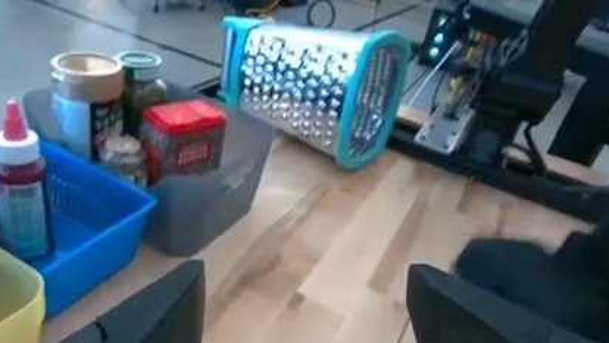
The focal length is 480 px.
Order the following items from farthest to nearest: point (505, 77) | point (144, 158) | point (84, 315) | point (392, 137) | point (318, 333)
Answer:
point (392, 137)
point (505, 77)
point (144, 158)
point (318, 333)
point (84, 315)

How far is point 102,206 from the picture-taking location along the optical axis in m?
0.367

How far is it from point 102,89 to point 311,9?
13.740 ft

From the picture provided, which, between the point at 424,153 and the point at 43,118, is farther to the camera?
the point at 424,153

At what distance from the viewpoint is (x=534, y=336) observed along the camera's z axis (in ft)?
0.235

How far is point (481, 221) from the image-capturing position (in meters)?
0.532

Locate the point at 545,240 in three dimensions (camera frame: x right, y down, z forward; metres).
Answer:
(0.254, 0.074, 0.524)

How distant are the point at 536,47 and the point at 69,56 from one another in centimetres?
45.7

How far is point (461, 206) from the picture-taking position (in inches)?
21.74

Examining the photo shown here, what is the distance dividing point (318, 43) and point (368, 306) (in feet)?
0.960

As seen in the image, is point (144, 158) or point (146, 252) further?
point (144, 158)

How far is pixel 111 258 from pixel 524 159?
542 mm

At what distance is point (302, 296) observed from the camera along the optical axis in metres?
0.373

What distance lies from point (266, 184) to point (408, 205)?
156mm

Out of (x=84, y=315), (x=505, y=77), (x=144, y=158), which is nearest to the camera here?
(x=84, y=315)

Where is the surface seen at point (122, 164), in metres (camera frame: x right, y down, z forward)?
(-0.152, -0.006, 0.388)

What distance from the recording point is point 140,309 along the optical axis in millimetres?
76

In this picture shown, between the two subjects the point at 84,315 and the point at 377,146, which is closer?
the point at 84,315

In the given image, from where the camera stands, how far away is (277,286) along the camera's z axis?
1.237 feet

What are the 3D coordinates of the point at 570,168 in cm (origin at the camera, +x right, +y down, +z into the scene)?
(37.0, -0.3, 69.9)

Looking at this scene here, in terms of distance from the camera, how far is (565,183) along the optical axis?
61.6 centimetres

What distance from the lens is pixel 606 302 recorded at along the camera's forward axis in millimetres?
217

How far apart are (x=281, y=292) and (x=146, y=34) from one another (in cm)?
335.8
